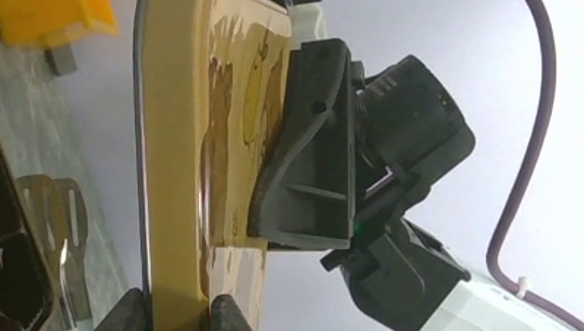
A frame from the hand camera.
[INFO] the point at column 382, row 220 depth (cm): 40
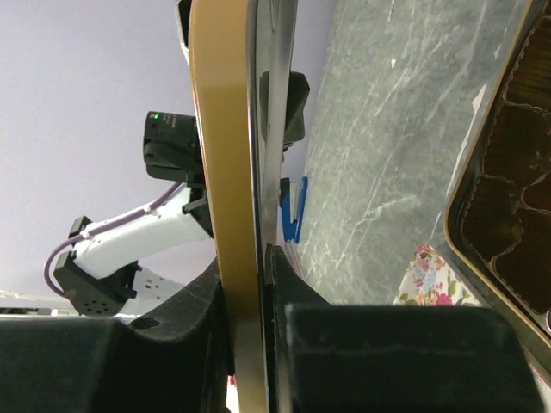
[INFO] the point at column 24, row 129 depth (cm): 76
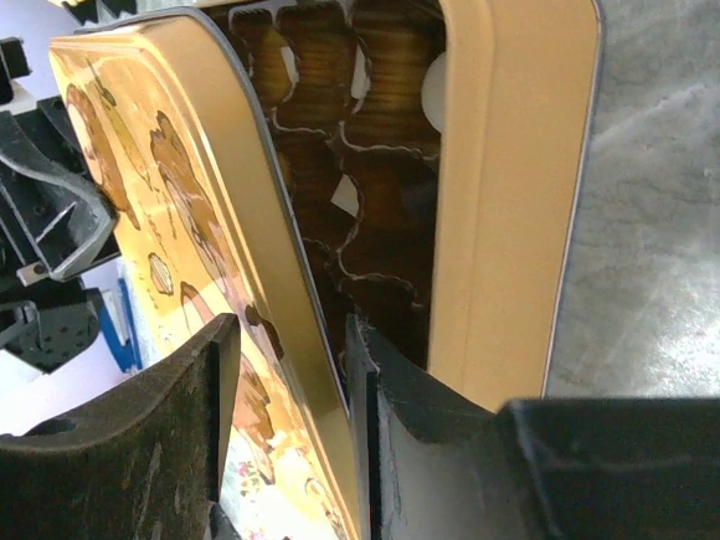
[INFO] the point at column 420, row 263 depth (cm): 18
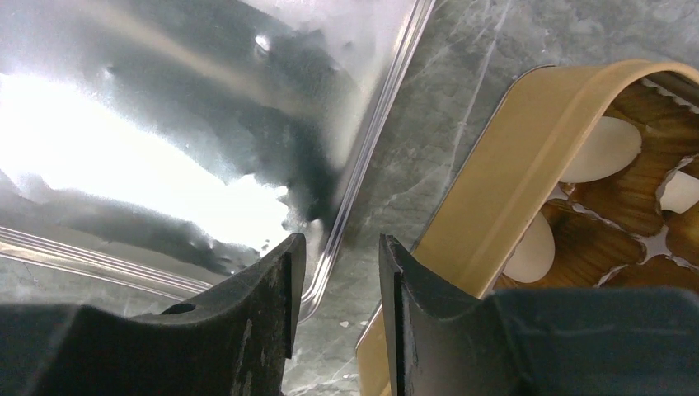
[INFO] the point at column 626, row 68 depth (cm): 10
